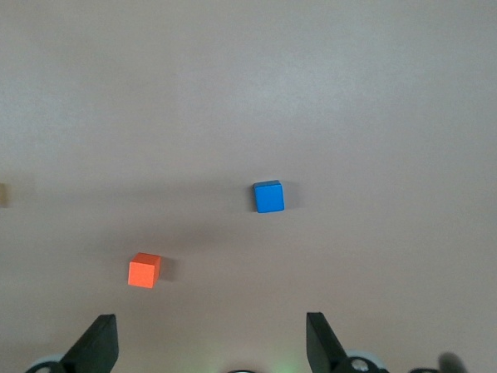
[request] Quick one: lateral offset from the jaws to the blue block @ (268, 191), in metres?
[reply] From here, 0.079 metres right.
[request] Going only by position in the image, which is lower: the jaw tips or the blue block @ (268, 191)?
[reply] In the image, the jaw tips appear lower than the blue block @ (268, 191).
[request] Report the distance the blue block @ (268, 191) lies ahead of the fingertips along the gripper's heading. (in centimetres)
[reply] About 42.4 centimetres, forward only.
